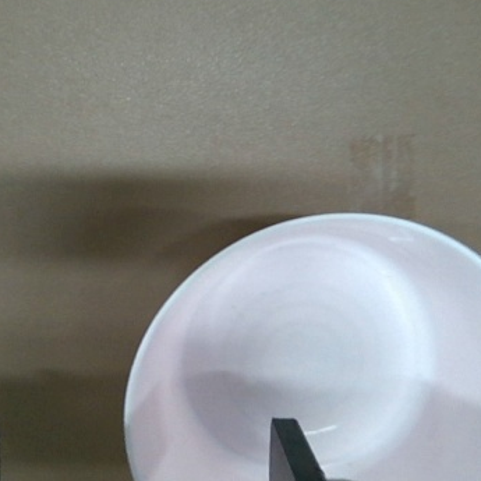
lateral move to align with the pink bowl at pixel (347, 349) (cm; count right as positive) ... 7.4
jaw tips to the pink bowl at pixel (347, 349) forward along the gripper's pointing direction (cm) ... 2.8
